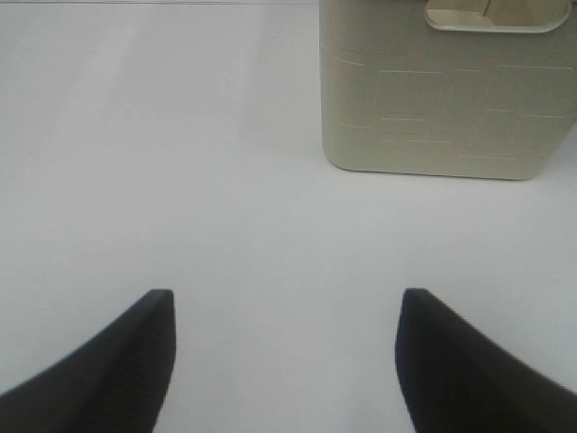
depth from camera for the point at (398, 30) 333 mm
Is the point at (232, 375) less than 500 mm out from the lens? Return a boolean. true
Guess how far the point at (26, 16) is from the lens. 638 mm
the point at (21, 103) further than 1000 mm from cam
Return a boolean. false
